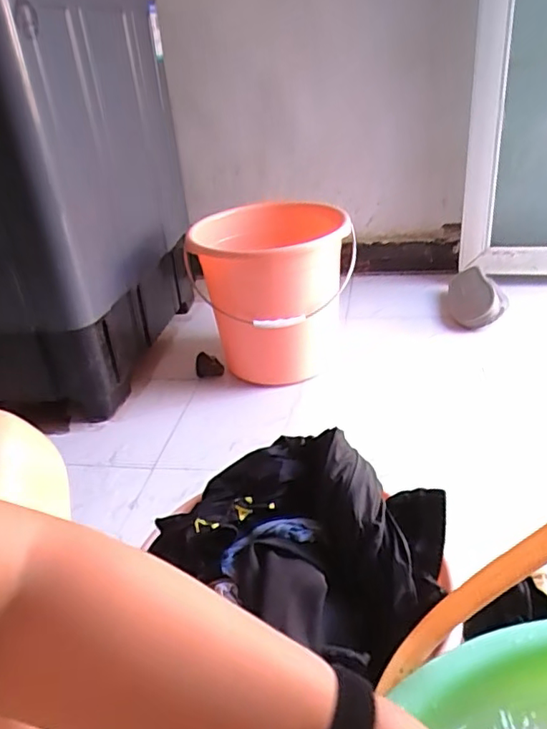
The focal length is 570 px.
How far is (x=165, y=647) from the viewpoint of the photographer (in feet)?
0.732

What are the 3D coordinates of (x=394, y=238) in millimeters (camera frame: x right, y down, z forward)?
(328, -339, 1540)

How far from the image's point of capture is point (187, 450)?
3.555 feet

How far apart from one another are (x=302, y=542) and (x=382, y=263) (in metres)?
1.107

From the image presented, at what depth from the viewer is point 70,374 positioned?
117.2 cm

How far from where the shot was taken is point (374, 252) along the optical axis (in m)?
1.570

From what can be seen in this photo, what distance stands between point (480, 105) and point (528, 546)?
0.986 meters

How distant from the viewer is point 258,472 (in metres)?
0.651

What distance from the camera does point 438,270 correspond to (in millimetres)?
1563

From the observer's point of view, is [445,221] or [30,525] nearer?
[30,525]

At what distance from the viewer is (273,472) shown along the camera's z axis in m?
0.645

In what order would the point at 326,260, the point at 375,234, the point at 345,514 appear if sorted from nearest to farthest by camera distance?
the point at 345,514
the point at 326,260
the point at 375,234

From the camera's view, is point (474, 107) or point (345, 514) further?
point (474, 107)

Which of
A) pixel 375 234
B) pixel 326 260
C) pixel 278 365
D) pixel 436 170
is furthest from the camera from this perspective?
pixel 375 234

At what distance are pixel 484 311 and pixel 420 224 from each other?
1.228ft

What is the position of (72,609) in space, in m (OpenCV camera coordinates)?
(-0.075, 0.092, 0.213)

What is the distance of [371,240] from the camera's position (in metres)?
1.543

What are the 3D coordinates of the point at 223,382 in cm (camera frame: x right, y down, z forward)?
(-11.2, 3.9, 128.1)

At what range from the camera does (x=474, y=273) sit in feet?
4.650

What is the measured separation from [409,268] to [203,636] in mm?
1457

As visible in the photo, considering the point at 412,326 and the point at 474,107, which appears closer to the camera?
the point at 474,107

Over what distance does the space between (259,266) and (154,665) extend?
88.5cm

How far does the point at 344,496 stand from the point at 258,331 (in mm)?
574
